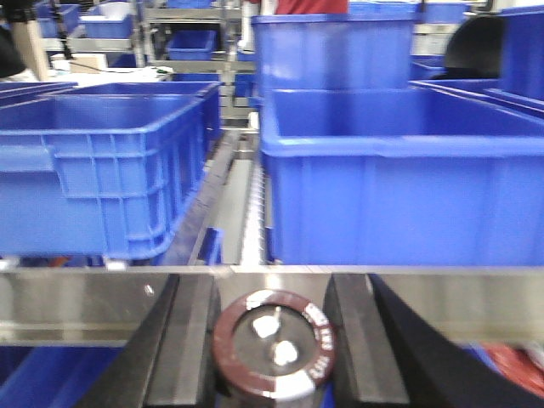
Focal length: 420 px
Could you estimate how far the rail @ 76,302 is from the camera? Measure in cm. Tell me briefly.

46.1 centimeters or so.

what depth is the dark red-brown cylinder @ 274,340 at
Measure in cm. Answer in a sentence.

The depth is 9.4 centimeters.

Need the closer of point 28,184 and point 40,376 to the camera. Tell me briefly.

Point 28,184, I think.

